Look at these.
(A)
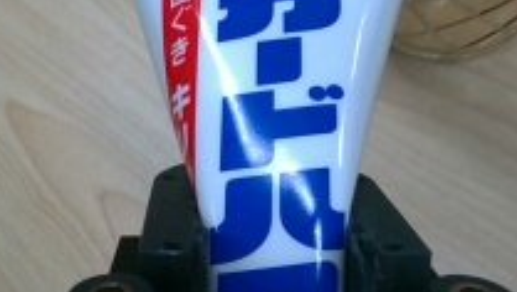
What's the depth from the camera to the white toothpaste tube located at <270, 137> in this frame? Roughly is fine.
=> 81 millimeters
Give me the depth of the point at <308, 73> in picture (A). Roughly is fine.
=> 80 millimeters
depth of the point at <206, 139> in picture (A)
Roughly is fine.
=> 82 millimeters
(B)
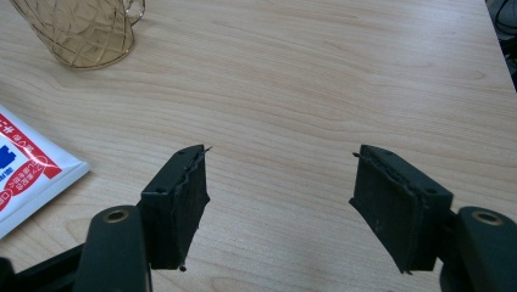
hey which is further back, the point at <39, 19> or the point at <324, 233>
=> the point at <39, 19>
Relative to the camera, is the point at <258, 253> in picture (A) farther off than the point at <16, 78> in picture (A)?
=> no
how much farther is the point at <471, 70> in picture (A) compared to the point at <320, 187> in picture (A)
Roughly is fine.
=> 121 millimeters
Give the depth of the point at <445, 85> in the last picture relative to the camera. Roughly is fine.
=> 219 millimeters
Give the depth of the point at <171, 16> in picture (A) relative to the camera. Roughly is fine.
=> 81 millimeters
